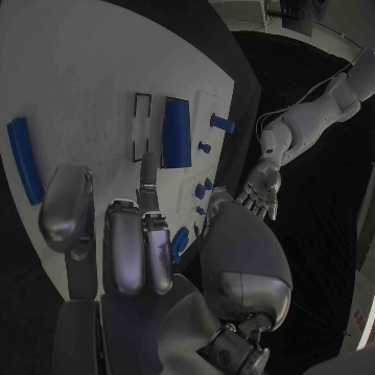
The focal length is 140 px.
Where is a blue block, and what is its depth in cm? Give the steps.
Pixel: (175, 132)
Edge pixels: (162, 133), (189, 133)
Size in pixels = 189 - 162 = 27 px
True size ~ 3.0 cm
Depth = focal length * true size / size in pixels = 140 * 3.0 / 27 = 15.6 cm
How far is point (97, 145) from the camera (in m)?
0.113
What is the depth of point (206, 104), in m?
0.206
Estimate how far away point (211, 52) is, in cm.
18.0
